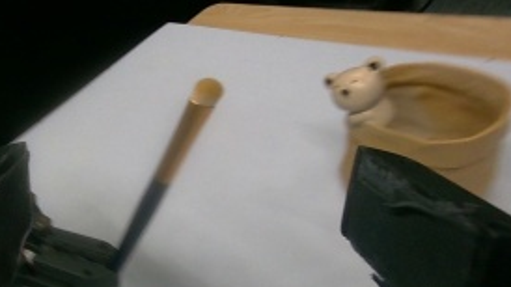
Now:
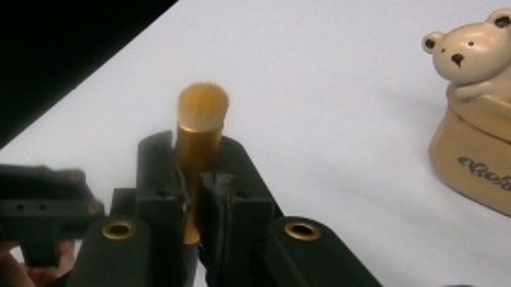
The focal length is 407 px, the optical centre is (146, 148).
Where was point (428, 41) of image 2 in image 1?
[327, 80]
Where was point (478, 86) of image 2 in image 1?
[362, 114]
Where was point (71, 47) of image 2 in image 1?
[36, 86]
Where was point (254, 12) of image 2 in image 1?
[204, 57]
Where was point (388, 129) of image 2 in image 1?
[311, 155]
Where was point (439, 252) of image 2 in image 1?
[347, 253]
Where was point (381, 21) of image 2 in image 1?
[307, 67]
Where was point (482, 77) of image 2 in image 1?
[363, 107]
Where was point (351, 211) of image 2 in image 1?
[280, 223]
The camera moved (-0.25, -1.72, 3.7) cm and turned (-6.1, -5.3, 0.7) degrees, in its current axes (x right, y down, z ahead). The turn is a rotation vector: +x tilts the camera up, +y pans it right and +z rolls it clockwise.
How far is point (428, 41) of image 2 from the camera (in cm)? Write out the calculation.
In image 1: (327, 80)
Lens distortion: small
Without the rotation = (327, 80) rotated by (6.1, 5.3, -0.7) degrees = (378, 27)
Disparity in x = 378 − 428 = -50 px
Pixels from centre = 378 − 146 = 232 px
Depth = (focal length × move right − pixels from centre × move ahead) ÷ disparity = (407 × (-0.25) − 232 × 3.7) ÷ (-50) = (-101.75 − 858.4) ÷ (-50) = -960.15 ÷ (-50) = 19.2 cm
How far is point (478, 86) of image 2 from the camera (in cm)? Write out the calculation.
In image 1: (362, 114)
Lens distortion: small
Without the rotation = (362, 114) rotated by (6.1, 5.3, -0.7) degrees = (416, 63)
Disparity in x = 416 − 478 = -62 px
Pixels from centre = 416 − 146 = 270 px
Depth = (focal length × move right − pixels from centre × move ahead) ÷ disparity = (407 × (-0.25) − 270 × 3.7) ÷ (-62) = (-101.75 − 999) ÷ (-62) = -1100.75 ÷ (-62) = 17.8 cm
